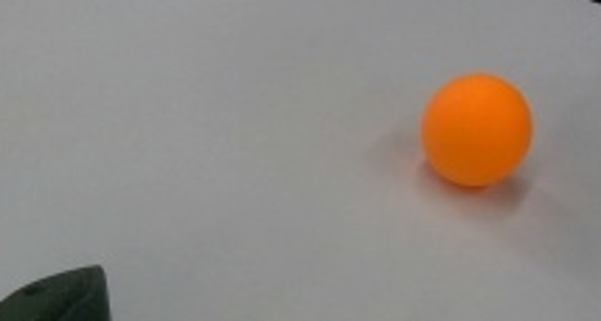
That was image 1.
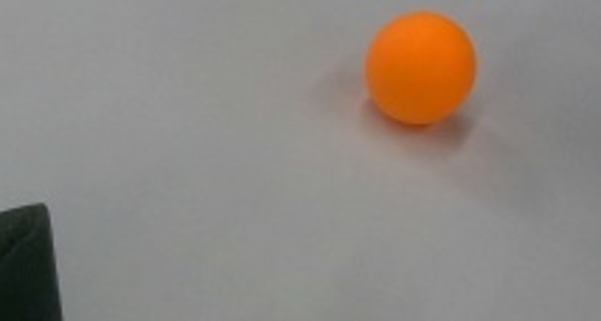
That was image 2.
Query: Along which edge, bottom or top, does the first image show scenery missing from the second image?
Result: top
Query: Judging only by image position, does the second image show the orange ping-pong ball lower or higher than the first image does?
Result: higher
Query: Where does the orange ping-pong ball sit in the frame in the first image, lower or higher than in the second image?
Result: lower
